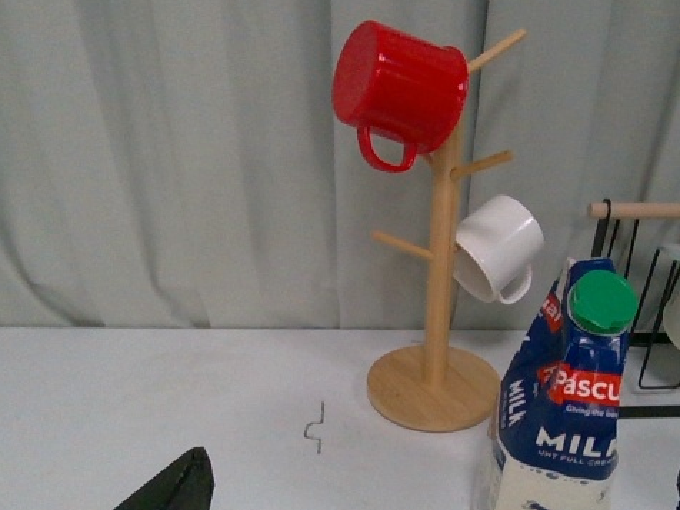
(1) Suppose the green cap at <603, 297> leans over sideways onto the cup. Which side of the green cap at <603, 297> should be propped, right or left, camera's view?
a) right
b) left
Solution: b)
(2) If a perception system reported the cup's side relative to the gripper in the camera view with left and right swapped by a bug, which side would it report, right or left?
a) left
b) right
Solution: a)
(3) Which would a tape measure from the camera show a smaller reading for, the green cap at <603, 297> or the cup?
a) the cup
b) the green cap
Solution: b)
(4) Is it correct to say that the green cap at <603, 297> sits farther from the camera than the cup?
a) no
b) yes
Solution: a)
